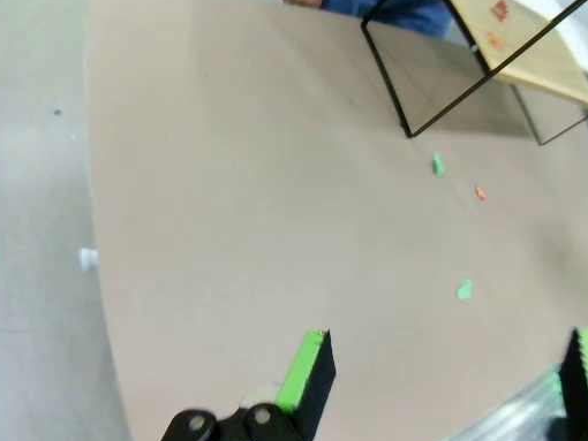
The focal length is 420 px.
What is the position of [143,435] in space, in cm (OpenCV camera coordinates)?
(-12.7, 18.3, 30.4)

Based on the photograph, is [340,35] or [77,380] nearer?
[340,35]

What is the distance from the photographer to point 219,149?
1.541ft

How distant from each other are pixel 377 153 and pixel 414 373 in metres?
0.30

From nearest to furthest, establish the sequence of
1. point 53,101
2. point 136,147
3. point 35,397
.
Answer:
1. point 136,147
2. point 35,397
3. point 53,101

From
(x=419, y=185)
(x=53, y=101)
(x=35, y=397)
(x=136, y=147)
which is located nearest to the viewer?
(x=136, y=147)

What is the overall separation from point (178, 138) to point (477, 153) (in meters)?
0.51

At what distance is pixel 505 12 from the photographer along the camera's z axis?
56.0 centimetres

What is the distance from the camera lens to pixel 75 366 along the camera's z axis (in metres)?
0.90

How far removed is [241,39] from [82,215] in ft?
2.52

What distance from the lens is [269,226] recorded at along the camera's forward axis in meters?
0.46

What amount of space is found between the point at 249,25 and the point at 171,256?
1.177ft

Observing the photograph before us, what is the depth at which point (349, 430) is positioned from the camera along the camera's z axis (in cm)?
40.3

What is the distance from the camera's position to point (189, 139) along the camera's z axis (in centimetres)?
45.3

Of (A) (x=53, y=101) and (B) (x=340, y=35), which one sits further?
(A) (x=53, y=101)

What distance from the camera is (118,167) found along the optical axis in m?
0.39

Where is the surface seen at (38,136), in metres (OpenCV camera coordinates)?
(-0.749, -0.256, 1.052)

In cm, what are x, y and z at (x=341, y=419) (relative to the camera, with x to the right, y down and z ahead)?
(5.2, 21.0, 40.4)

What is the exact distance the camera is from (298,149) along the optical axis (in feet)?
1.70

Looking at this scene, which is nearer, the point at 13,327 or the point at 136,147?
the point at 136,147

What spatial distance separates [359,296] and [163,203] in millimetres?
246

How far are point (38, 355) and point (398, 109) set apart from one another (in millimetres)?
969

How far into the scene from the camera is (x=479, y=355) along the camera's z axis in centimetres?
52.3
